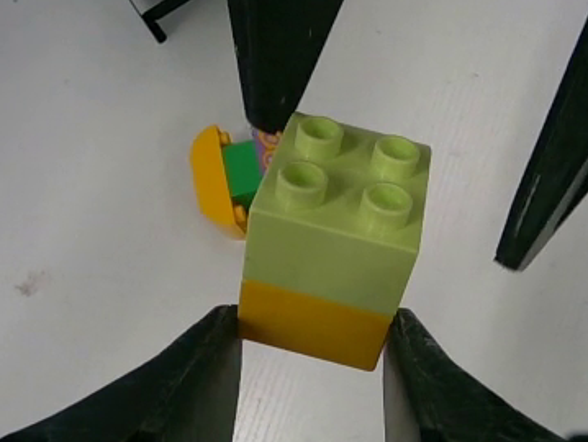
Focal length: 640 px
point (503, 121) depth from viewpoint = 38.0cm
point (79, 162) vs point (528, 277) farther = point (79, 162)
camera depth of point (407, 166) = 12.3cm
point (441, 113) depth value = 38.9cm
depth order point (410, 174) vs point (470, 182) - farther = point (470, 182)
